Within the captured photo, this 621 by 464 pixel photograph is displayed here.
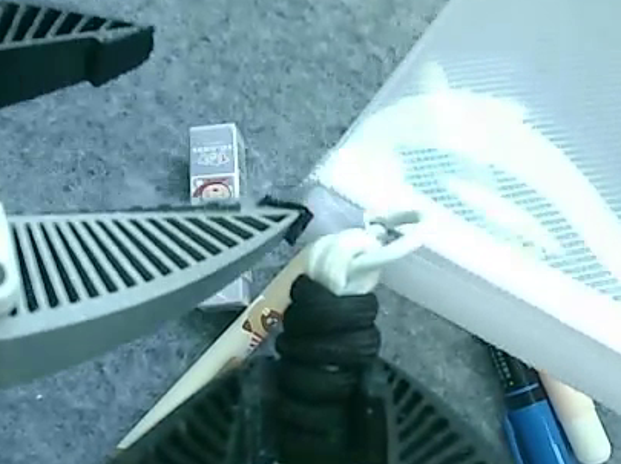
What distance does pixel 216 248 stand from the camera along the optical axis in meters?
0.137

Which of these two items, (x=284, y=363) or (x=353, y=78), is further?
(x=353, y=78)

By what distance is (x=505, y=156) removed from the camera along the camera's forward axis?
23.3cm

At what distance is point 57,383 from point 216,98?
0.109 m

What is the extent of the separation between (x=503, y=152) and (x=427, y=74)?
3.9 centimetres

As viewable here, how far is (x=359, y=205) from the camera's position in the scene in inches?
5.66

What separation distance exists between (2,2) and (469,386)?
0.540 feet

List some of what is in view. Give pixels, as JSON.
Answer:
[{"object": "zip ring", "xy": [370, 239]}]

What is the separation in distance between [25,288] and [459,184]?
0.487ft

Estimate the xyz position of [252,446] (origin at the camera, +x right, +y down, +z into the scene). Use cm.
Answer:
(-0.9, 3.5, 11.2)

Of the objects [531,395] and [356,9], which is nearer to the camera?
[531,395]

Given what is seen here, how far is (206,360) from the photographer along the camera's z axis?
0.216 meters

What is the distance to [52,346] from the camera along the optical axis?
0.115 meters

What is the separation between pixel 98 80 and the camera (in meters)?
0.166

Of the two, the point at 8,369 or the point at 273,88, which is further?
the point at 273,88

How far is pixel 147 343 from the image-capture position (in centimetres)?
22.6

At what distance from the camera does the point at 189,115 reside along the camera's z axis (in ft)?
0.812

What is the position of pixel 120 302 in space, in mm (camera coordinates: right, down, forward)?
(-32, 12, 120)
